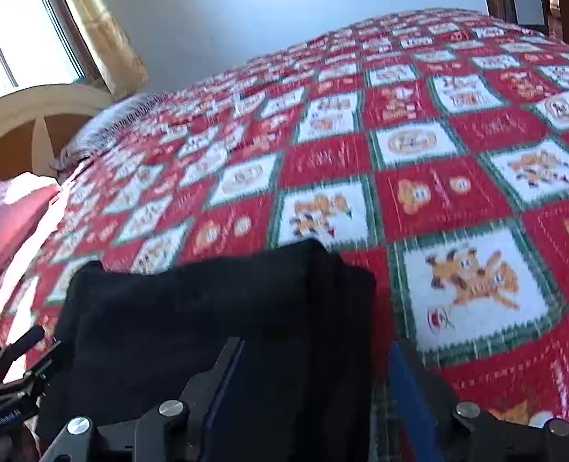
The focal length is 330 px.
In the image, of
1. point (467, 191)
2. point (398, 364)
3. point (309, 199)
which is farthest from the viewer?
point (309, 199)

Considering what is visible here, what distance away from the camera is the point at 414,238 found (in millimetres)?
211

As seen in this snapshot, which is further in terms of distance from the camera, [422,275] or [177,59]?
[177,59]

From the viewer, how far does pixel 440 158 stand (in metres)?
0.27

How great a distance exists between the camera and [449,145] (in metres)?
0.28

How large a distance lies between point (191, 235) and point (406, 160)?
0.737ft

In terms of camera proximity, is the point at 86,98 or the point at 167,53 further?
the point at 167,53

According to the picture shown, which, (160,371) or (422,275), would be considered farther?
(422,275)

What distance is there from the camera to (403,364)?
0.300 feet

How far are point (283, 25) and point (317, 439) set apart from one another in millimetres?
2400

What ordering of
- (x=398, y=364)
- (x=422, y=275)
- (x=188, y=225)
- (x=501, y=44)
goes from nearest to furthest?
1. (x=398, y=364)
2. (x=422, y=275)
3. (x=188, y=225)
4. (x=501, y=44)

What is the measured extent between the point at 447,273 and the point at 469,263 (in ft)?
0.05

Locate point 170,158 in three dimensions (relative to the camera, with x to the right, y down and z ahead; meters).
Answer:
(-0.225, -0.145, 0.610)

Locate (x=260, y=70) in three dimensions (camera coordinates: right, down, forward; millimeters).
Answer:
(-89, -532, 996)

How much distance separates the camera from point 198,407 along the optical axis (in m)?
0.07

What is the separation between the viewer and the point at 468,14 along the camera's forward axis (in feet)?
2.61

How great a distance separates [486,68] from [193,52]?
2273mm

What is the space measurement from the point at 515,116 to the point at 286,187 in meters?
0.26

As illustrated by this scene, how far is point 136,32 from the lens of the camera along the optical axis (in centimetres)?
203.2

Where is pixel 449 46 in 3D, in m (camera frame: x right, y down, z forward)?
(0.338, -0.406, 0.560)

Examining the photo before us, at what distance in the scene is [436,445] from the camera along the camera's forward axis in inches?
2.24

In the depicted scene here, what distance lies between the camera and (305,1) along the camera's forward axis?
184.7 cm

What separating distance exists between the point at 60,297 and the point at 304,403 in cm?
39.6
